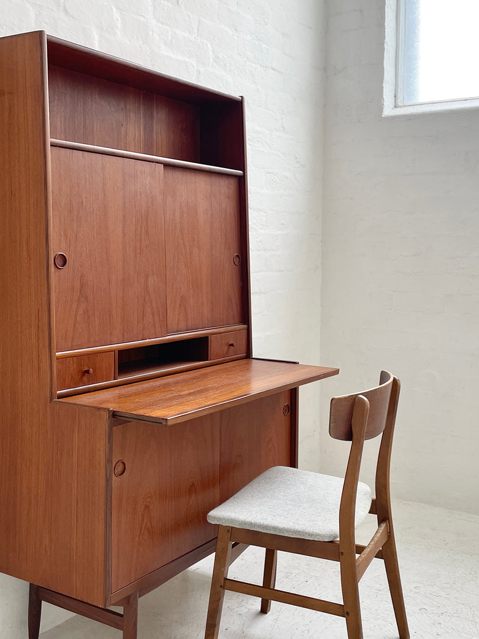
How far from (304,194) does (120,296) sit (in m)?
1.58

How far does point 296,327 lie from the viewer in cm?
334

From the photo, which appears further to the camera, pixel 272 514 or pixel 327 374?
pixel 327 374

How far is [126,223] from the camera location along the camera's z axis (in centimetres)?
202

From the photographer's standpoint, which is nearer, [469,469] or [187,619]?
[187,619]

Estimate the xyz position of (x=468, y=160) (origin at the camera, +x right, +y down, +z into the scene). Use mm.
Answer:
(1004, -697, 3071)

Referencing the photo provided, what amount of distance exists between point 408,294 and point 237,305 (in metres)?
1.09

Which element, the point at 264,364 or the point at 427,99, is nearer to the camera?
the point at 264,364

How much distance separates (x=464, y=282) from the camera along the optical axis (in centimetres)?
311

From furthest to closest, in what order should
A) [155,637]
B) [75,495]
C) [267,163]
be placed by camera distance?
1. [267,163]
2. [155,637]
3. [75,495]

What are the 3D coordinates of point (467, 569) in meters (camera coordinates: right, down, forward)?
(0.84, 0.92, 2.58)

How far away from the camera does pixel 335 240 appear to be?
3454mm

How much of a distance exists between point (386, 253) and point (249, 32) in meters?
1.15

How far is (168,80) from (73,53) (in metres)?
0.39

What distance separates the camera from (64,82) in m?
2.07

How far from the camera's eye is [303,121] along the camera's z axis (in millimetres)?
3324

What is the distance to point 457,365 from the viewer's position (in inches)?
124

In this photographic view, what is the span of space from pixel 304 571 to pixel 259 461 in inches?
19.6

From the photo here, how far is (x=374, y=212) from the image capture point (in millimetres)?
3332

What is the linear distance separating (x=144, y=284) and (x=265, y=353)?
114cm

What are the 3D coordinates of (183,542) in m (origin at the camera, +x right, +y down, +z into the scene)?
(-0.16, 0.63, 2.03)

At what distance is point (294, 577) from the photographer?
2508 millimetres

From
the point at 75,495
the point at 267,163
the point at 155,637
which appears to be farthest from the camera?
the point at 267,163
